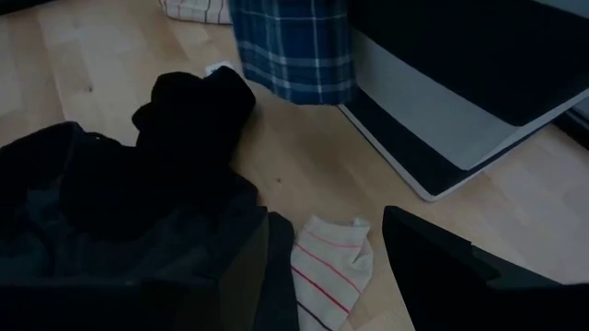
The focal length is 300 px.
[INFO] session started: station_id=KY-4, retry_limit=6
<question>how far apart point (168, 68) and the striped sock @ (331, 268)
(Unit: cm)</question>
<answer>35 cm</answer>
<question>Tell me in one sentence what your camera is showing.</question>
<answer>Dark clothing, a blue plaid cloth, pale striped fabric items and a black-and-white object are on or above a light wooden surface, with my dark gripper fingers at the bottom.</answer>
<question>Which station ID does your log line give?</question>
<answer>The station ID is KY-4.</answer>
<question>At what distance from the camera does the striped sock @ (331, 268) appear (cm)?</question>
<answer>27 cm</answer>
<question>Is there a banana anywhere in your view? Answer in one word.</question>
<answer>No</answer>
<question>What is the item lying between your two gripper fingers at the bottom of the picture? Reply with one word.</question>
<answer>Sock</answer>
